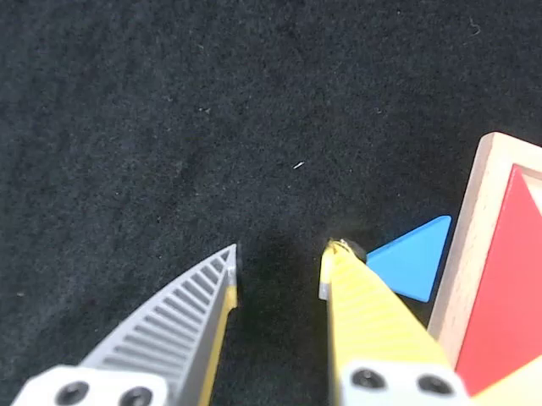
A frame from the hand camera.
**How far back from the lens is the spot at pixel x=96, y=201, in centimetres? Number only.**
13.9

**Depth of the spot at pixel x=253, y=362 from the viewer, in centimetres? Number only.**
14.1

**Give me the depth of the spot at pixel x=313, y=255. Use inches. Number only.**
5.7

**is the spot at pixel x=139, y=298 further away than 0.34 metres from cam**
no

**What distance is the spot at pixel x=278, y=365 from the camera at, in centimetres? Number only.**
14.2

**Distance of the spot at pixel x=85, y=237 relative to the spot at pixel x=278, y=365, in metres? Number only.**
0.084

